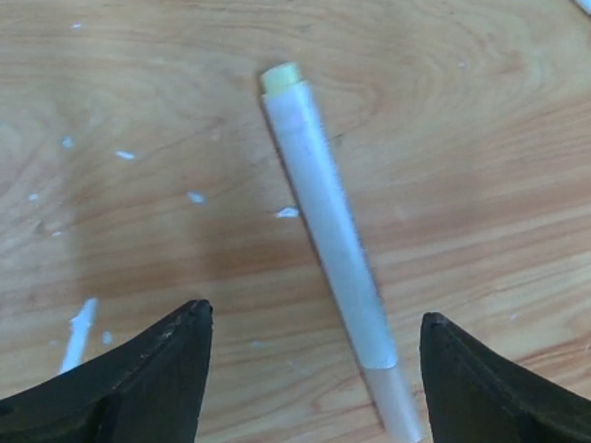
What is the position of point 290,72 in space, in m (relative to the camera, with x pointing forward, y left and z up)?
(0.147, 0.001, 0.040)

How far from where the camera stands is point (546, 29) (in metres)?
0.170

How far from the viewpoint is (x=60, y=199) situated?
0.138 metres

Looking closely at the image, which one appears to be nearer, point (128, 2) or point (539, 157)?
point (128, 2)

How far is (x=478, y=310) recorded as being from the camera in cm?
17.9

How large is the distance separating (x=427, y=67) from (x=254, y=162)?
6.0 centimetres

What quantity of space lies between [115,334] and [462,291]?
11.0cm

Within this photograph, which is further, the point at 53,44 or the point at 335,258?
the point at 335,258

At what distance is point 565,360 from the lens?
0.636 feet

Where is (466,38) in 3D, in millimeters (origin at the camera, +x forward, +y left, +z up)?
(163, -52, 55)

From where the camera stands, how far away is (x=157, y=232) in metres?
0.146

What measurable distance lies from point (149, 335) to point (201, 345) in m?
0.026

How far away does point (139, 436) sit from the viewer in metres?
0.093

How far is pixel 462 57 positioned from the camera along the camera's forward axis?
0.163 meters

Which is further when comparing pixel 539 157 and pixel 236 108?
pixel 539 157

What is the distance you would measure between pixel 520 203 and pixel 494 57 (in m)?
0.048

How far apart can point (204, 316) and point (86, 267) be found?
33mm

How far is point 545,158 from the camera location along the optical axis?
6.97 inches

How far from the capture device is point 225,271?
153 mm

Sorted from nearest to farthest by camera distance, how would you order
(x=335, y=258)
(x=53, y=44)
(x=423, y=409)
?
(x=53, y=44) → (x=335, y=258) → (x=423, y=409)

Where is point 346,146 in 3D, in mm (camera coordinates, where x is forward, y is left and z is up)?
(157, -15, 22)

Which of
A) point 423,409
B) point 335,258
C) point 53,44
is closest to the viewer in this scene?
point 53,44

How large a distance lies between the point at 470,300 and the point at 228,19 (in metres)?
0.116
